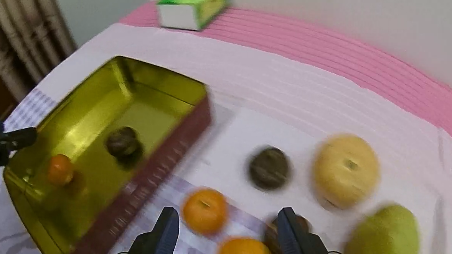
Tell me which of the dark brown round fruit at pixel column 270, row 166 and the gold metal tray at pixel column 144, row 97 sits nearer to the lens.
dark brown round fruit

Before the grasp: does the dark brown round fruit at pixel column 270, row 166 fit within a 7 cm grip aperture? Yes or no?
Yes

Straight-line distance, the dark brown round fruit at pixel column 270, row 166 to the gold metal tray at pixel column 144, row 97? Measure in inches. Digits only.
7.9

